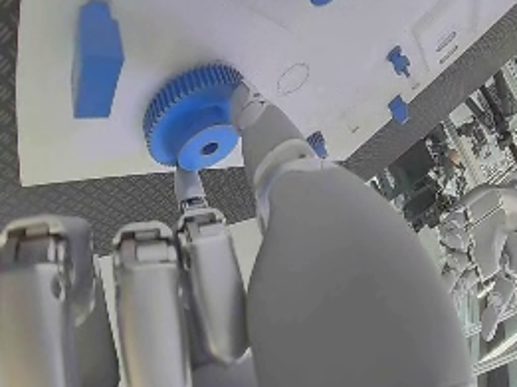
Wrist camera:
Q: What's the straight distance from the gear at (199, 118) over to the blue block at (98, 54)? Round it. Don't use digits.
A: Six centimetres
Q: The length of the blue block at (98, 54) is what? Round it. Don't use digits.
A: Three centimetres
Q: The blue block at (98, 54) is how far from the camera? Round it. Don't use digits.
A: Six centimetres
